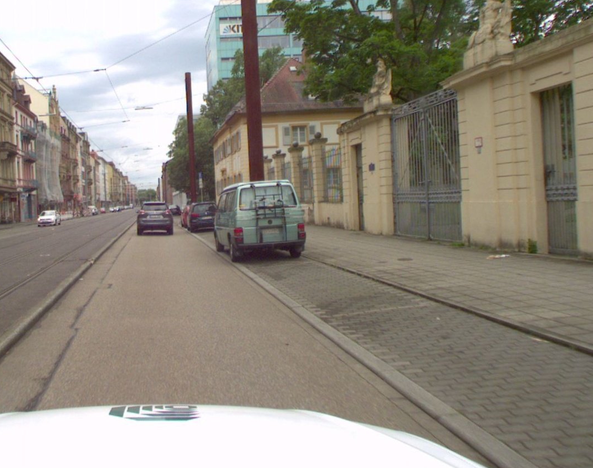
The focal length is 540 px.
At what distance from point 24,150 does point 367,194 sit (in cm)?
5665

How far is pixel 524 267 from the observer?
33.9ft

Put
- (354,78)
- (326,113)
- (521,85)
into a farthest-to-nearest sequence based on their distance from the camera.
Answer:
(326,113) > (354,78) > (521,85)

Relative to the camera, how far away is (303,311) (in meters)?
7.89

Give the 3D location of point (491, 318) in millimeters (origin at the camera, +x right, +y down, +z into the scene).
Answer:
(2056, 924, 7011)

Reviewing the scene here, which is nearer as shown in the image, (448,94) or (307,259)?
(307,259)

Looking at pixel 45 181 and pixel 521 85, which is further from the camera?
pixel 45 181

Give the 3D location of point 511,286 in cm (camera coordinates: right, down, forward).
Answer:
(283, 70, 878)

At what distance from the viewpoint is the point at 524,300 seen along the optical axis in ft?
25.4

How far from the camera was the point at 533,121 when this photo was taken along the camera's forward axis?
39.7ft

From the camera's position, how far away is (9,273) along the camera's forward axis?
10547 millimetres

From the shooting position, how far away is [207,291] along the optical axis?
30.8ft

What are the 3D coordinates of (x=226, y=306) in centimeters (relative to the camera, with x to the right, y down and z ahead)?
(-109, 106, 811)

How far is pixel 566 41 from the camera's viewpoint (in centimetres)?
1081

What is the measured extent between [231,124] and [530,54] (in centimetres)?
3332

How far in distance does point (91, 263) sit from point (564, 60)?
10.5 m

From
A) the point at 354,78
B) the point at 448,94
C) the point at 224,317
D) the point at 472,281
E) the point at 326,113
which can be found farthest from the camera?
the point at 326,113

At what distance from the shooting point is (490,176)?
12989 mm

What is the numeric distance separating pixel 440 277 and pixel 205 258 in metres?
6.97

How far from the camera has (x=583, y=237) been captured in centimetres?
1100

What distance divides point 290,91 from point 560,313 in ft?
122

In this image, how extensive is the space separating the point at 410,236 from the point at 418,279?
305 inches
